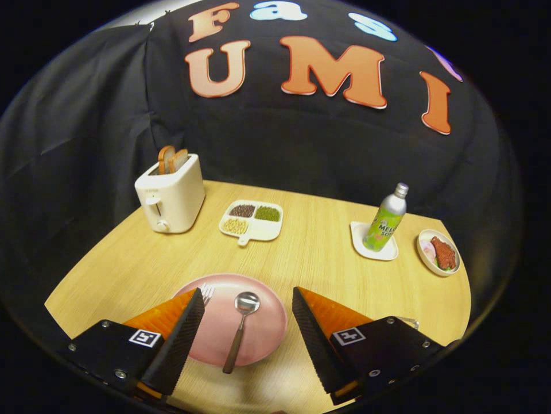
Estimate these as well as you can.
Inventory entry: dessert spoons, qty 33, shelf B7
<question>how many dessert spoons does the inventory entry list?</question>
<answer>33 spoons</answer>
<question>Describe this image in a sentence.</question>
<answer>A two-jawed gripper reaches over a wooden table with a pink plate and cutlery, a toaster, a divided dish, a bottle and a bowl of food, in front of a black cloth with large letters on it.</answer>
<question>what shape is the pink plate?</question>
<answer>Round</answer>
<question>Check if the point at 316,90 is closer to camera than the cream toaster located at 171,198.</question>
<answer>Nope.</answer>
<question>From this vantage point, how far off is the point at 380,117 in cm?</question>
<answer>50.7 cm.</answer>
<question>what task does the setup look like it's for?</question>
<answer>Setting or serving a meal</answer>
